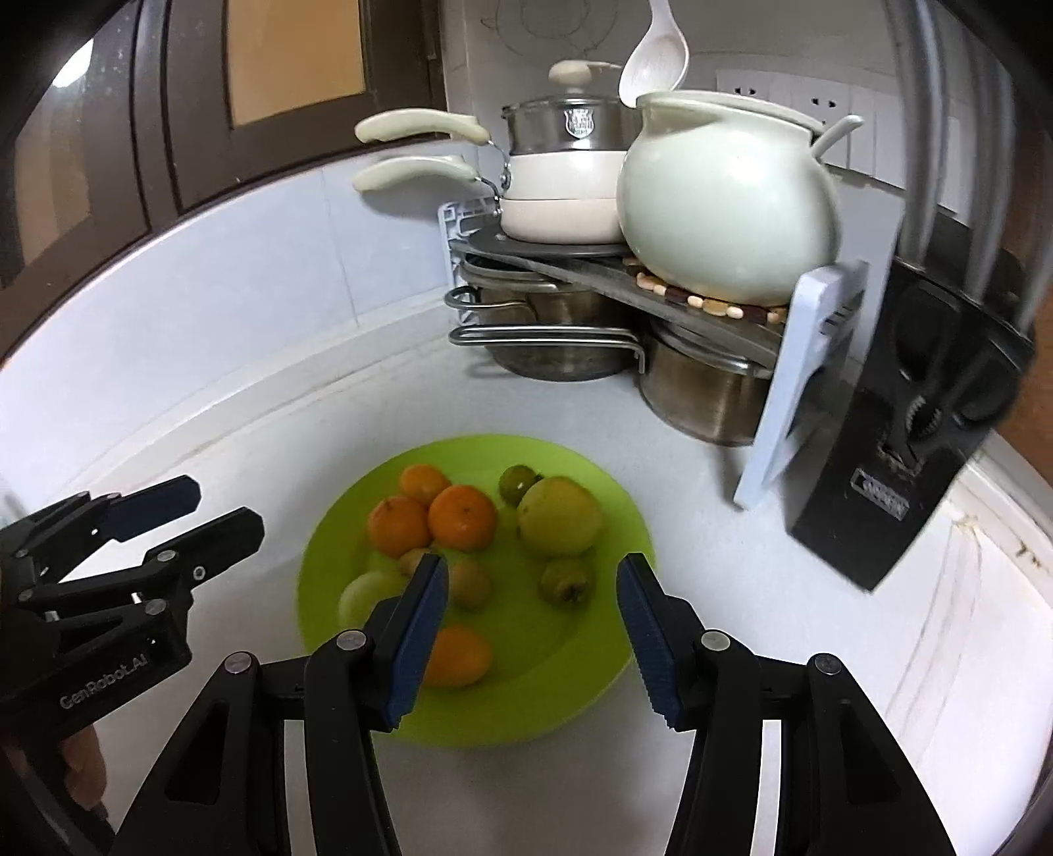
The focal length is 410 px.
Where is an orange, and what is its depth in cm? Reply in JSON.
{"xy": [462, 515], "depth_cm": 22.9}
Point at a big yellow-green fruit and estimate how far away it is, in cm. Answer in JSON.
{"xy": [557, 515], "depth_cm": 21.5}
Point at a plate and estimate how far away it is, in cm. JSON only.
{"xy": [557, 658], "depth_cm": 18.9}
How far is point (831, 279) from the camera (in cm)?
15.0
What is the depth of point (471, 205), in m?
0.40
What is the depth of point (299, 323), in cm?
39.2
